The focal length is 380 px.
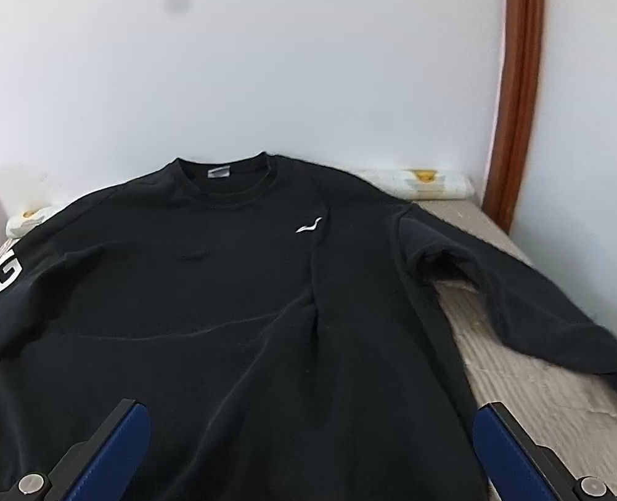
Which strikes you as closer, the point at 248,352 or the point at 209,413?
the point at 209,413

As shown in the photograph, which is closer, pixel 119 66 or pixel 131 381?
pixel 131 381

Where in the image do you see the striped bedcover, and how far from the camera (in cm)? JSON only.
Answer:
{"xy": [550, 416], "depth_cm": 28.8}

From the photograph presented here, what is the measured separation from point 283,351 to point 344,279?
6.21 inches

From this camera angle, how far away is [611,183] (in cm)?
43.4

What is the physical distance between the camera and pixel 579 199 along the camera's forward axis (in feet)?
1.67

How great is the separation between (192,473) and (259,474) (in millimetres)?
50

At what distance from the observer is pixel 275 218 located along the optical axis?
59.5 centimetres

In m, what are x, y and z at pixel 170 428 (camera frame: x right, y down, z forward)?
(-0.112, 0.140, 0.268)

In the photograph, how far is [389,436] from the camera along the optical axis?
26.8 centimetres

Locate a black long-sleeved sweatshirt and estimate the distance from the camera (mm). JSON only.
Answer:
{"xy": [212, 342], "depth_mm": 342}

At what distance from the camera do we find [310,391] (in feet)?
0.98

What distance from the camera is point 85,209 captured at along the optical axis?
557mm

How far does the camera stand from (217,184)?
636mm

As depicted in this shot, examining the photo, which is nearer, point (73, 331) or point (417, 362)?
point (417, 362)

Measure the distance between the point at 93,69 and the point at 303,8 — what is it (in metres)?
0.37

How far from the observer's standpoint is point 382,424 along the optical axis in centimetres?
27.9

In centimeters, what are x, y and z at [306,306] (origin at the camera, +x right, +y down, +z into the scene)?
(-0.2, 5.9, 39.9)

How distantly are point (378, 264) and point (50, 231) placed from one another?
1.681 ft
